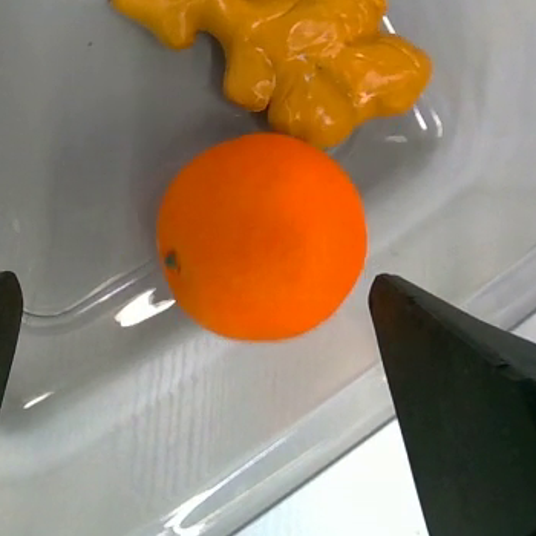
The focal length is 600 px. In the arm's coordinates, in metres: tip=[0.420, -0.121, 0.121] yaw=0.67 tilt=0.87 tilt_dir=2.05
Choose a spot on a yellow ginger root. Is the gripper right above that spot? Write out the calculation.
Yellow ginger root: pixel (274, 9)
Where the gripper would land: (167, 268)
Offset right in the picture ≈ 0.046 m
Offset up in the picture ≈ 0.098 m
Picture right, in the arm's axes = (cos(yaw), sin(yaw)) = (cos(0.67), sin(0.67)) = (0.784, 0.621)
Picture up, in the arm's axes = (-sin(yaw), cos(yaw)) = (-0.621, 0.784)
Move = offset right × picture right + offset up × picture up = 0.046 × (0.784, 0.621) + 0.098 × (-0.621, 0.784) = (-0.025, 0.105) m
New position = tip + move = (0.420, -0.121) + (-0.025, 0.105) = (0.395, -0.016) m
Length of the move = √((-0.025)² + 0.105²) = 0.108 m
Lined up (within 0.02 m)? 0.108 ≥ 0.02, so no
